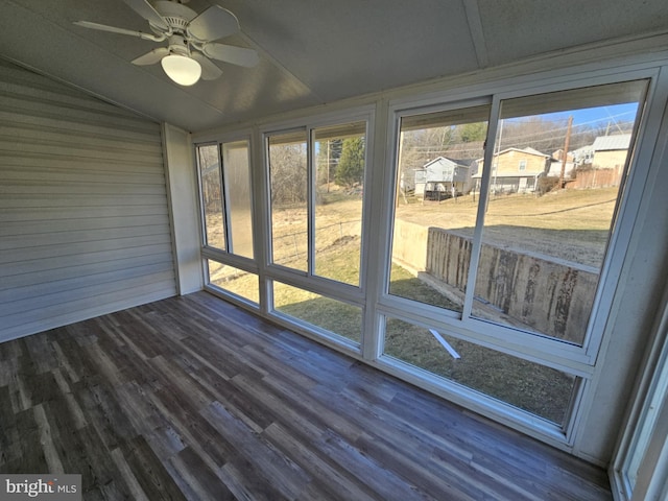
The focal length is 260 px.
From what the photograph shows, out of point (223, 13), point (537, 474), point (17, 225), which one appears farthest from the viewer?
point (17, 225)

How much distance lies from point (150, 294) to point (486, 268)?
4.52 m

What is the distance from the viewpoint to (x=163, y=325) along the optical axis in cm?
341

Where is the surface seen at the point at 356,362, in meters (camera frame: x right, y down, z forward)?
(0.23, 1.16, 2.73)

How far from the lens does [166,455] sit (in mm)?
1725

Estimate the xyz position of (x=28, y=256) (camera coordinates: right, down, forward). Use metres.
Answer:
(-3.48, 0.07, 3.02)

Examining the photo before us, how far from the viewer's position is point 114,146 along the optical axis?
349 centimetres

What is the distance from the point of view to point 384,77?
2.02m

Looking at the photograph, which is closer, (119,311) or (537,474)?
(537,474)

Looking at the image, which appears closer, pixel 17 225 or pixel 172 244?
pixel 17 225

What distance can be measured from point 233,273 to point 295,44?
10.8ft

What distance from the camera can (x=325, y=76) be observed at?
2.15 metres

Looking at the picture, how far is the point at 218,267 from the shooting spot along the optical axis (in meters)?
4.47

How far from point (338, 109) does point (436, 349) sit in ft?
8.27

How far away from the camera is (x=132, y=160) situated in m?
3.65

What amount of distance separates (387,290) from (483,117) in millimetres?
1565

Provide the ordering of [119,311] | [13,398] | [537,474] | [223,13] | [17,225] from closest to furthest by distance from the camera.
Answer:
[223,13] < [537,474] < [13,398] < [17,225] < [119,311]

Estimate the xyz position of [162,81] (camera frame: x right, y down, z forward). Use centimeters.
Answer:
(-176, -173, 271)

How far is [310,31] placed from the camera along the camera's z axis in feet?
5.67

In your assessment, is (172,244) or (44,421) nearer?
(44,421)

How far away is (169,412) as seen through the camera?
2062mm

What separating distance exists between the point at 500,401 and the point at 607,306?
1071 mm

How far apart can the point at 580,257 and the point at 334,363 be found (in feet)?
7.14
